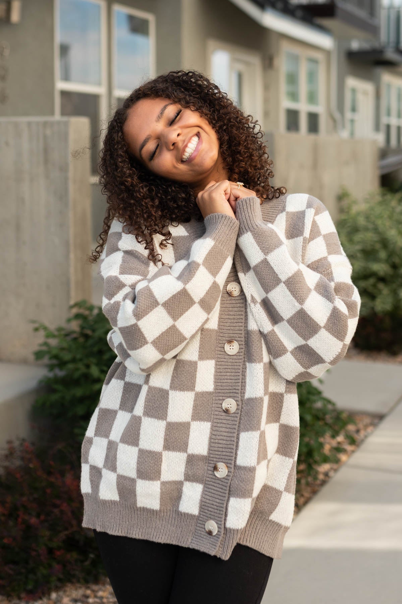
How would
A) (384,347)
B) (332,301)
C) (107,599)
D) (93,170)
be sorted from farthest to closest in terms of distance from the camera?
(93,170)
(384,347)
(107,599)
(332,301)

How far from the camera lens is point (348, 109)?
1587 cm

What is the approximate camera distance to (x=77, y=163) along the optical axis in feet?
13.3

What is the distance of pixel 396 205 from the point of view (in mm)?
7730

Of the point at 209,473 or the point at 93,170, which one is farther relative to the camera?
the point at 93,170

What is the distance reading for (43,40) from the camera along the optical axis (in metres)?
7.51

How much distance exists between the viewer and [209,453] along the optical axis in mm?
1614

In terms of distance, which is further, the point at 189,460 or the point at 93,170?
the point at 93,170

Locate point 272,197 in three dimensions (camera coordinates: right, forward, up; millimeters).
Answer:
(187, 1863, 274)

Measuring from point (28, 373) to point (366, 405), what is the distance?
2.41 m

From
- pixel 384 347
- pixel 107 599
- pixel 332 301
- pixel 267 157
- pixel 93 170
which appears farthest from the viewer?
pixel 93 170

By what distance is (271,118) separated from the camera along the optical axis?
1186cm

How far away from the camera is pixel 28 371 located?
404 centimetres

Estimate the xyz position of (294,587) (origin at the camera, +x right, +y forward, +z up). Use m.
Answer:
(0.38, 2.87, -1.15)

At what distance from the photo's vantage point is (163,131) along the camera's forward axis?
174cm

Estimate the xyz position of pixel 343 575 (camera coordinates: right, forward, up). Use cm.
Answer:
(59, 294, -113)

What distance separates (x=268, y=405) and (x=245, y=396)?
3.5 inches

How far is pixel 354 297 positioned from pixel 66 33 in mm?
7048

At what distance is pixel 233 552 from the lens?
1625mm

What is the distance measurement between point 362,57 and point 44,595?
1574 cm

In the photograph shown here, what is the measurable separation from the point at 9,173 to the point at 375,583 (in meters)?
2.91

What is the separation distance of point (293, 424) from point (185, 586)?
446 mm

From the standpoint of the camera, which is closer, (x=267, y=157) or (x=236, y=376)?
(x=236, y=376)
